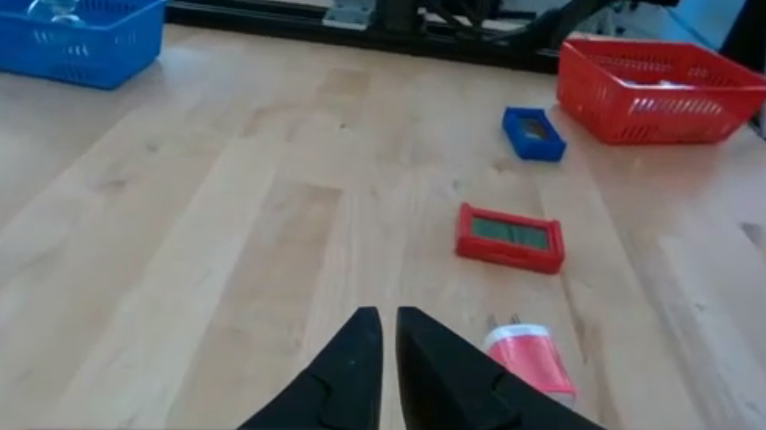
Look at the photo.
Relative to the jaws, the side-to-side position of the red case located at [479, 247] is 7.2 centimetres right.
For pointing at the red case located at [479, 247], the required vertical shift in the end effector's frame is down.
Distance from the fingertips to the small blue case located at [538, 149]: 33.5 centimetres.
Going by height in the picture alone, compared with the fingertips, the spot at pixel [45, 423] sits lower.
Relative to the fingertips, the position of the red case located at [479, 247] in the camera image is higher.
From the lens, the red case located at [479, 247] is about 30.0 centimetres away.
